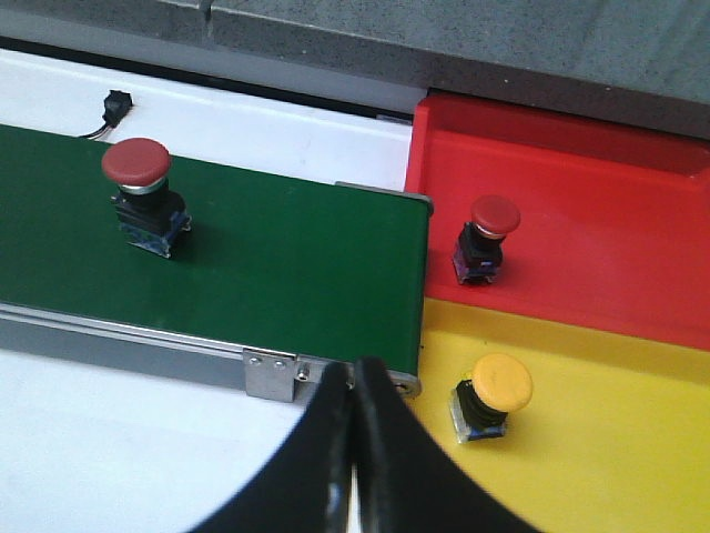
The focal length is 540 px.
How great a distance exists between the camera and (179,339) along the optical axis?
1.116ft

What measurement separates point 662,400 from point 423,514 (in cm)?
43.0

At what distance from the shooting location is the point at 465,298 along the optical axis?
42.0 centimetres

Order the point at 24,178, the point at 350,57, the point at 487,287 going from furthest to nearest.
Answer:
the point at 350,57 → the point at 487,287 → the point at 24,178

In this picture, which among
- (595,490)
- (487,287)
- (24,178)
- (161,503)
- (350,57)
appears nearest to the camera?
(161,503)

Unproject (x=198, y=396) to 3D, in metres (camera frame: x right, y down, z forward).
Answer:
(-0.109, 0.101, 0.388)

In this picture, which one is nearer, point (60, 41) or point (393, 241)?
point (393, 241)

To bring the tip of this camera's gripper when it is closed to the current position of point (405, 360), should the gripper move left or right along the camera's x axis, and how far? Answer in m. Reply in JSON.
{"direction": "right", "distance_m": 0.031}

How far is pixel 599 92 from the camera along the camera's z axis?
0.511 meters

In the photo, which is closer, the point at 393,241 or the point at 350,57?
the point at 393,241

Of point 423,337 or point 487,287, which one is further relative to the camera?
point 487,287

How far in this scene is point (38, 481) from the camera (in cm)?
34.4

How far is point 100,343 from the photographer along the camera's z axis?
394mm

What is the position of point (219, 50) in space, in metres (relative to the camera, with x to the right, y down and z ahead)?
(-0.133, -0.203, 0.550)

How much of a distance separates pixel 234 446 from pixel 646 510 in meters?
0.279

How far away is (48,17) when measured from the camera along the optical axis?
0.552 m

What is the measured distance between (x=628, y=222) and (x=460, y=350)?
0.231m

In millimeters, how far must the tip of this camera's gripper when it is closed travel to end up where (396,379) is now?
226

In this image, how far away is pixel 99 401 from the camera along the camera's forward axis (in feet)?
1.243

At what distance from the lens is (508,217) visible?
41.1 cm

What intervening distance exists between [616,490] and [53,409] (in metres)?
0.385

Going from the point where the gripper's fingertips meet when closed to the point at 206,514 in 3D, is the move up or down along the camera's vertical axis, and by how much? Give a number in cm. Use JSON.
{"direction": "down", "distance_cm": 13.0}

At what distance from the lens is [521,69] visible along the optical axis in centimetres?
50.5

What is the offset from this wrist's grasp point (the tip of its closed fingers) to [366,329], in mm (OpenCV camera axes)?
(7, 17, 238)

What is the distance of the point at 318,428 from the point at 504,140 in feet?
1.767

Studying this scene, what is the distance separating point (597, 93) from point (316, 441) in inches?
20.52

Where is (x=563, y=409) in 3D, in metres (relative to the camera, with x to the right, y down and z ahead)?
(0.156, 0.115, 0.407)
